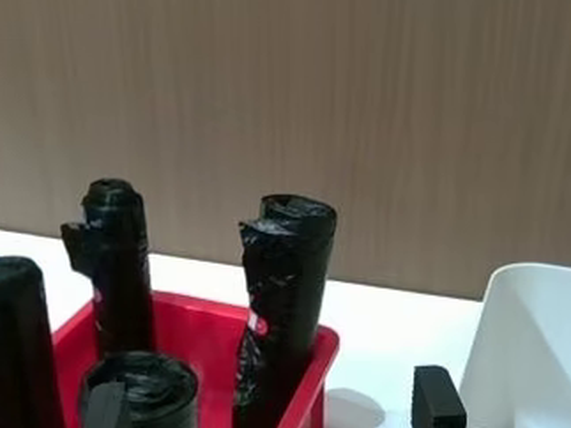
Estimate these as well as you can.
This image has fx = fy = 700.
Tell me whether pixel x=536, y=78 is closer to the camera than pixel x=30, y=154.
yes

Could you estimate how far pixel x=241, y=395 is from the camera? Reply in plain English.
I'd estimate 43.3cm.

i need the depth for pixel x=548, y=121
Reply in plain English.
Pixel x=548, y=121 sits about 55.3cm away.

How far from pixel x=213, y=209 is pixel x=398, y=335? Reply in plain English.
Best guess: 21.2cm.

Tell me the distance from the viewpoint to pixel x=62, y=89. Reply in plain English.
Looks like 66.2cm.

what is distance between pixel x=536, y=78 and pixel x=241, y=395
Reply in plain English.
I get 32.8cm.

